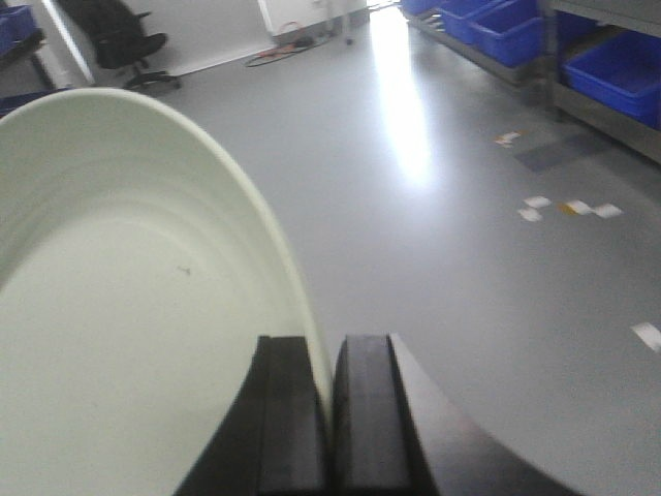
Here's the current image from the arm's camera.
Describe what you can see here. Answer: A large, smooth, pale object fills the lower left beside dark gripper fingers, and beyond it is a grey floor with a few small pieces of something on it, blue bins on a shelf at the upper right and a black wheeled chair at the upper left.
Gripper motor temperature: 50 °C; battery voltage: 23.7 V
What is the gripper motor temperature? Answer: The gripper motor temperature is 50 °C.
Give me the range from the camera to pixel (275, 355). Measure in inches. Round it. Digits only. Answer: 4
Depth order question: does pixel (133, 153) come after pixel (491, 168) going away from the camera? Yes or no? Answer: No
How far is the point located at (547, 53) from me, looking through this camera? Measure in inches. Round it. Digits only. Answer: 82
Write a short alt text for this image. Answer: A pale, rounded object close to the camera above a shiny grey floor, with blue bins on shelving and a black office chair in the background.
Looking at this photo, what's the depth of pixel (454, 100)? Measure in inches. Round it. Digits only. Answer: 103
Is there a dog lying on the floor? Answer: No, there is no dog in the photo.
